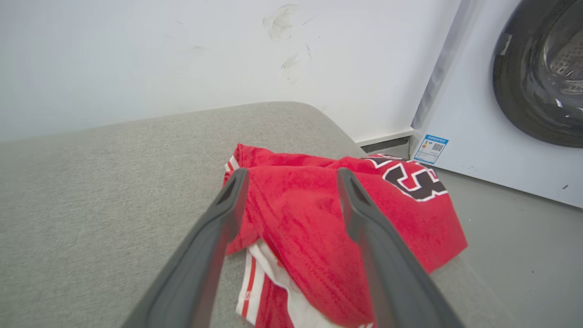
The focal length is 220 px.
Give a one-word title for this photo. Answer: Laundry
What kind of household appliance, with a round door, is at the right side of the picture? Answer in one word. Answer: Washer
What is the distance between the camera and the shirt at pixel x=314, y=227? I need it in m. Answer: about 0.160 m
What's the distance to the pale wall at pixel x=159, y=55 from the camera position? I need it in m. Answer: about 0.452 m
Which is nearer to us in this shot, the grey floor at pixel x=524, y=254 or the dark round door at pixel x=538, y=69? Answer: the dark round door
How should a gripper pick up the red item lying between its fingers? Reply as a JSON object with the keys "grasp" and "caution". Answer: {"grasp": "pinch a raised fold of the fabric and lift slowly", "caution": "the cloth is soft and will hang down, so keep it from snagging"}
